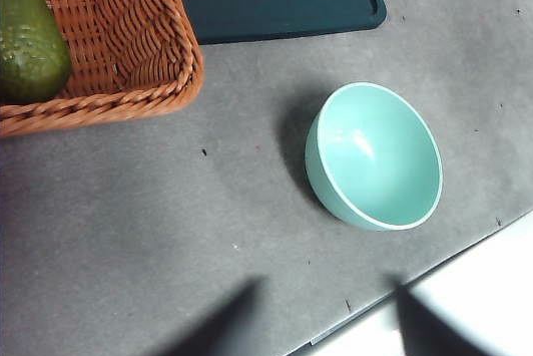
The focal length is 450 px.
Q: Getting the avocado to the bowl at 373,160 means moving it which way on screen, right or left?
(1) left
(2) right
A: 2
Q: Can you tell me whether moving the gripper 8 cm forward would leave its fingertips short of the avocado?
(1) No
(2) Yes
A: 2
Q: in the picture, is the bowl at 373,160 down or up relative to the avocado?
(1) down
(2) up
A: 1
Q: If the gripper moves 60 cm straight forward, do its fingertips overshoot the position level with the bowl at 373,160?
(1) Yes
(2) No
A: 1
